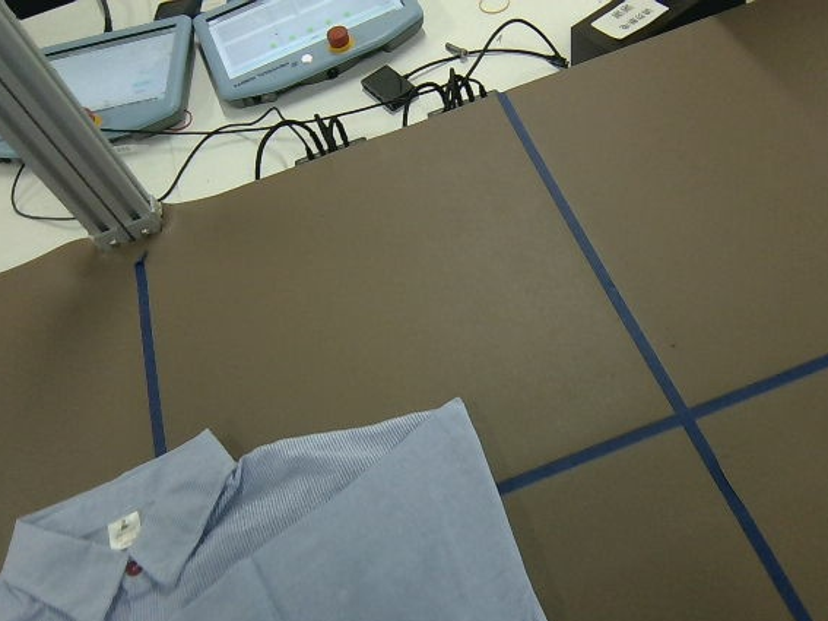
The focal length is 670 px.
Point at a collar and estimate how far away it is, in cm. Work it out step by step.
Position in the image: (62, 566)
Edge pixels: (23, 591), (217, 499)
Span in the image = √((217 - 23)² + (591 - 499)²) = 215 px
Real span ≈ 15.7 cm
Depth = focal length · real span / span in the image = 670 · 15.7 / 215 = 48.9 cm
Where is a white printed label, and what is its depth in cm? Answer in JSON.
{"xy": [609, 22], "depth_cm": 79.4}
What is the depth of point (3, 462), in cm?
57.3
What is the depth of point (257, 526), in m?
0.504
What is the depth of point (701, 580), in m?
0.444
